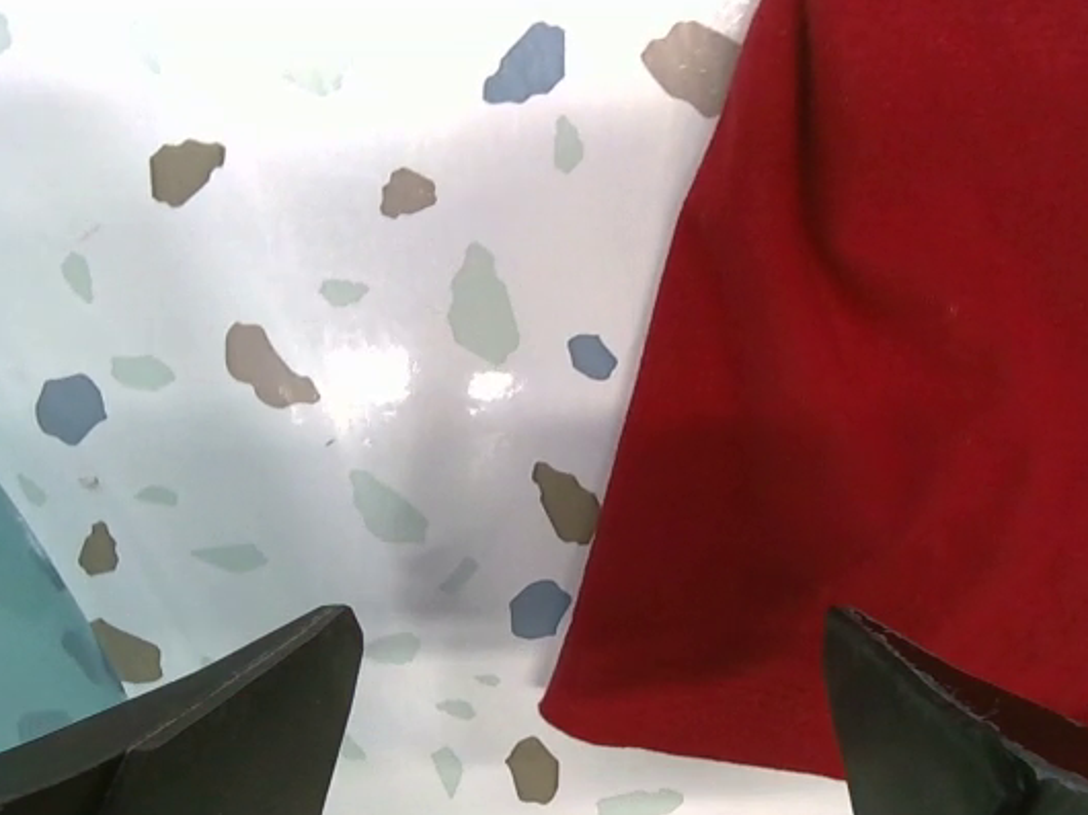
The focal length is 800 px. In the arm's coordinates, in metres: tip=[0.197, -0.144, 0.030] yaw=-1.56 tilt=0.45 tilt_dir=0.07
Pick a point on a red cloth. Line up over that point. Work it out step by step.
Red cloth: at (957, 380)
Where the gripper would land: (592, 575)
Error right in the picture ≈ 0.068 m
Error up in the picture ≈ 0.041 m
Picture right, in the arm's axes = (cos(yaw), sin(yaw)) = (cos(-1.56), sin(-1.56)) = (0.011, -1.000)
Picture up, in the arm's axes = (-sin(yaw), cos(yaw)) = (1.000, 0.011)
Move = error right × picture right + error up × picture up = 0.068 × (0.011, -1.000) + 0.041 × (1.000, 0.011) = (0.042, -0.068) m
New position = tip + move = (0.197, -0.144) + (0.042, -0.068) = (0.239, -0.212) m
Length of the move = √(0.042² + (-0.068)²) = 0.080 m
Lined up already (within 0.02 m)? 0.080 ≥ 0.02, so no
